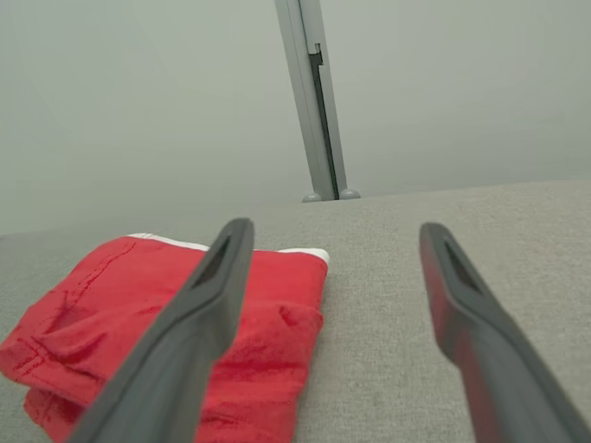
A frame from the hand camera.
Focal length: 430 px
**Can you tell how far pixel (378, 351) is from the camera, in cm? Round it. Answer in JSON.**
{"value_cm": 25}

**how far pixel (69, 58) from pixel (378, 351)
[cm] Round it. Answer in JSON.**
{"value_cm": 75}

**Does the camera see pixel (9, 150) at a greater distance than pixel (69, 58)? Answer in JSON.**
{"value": true}

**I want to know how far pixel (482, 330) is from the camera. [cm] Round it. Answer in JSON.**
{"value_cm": 7}

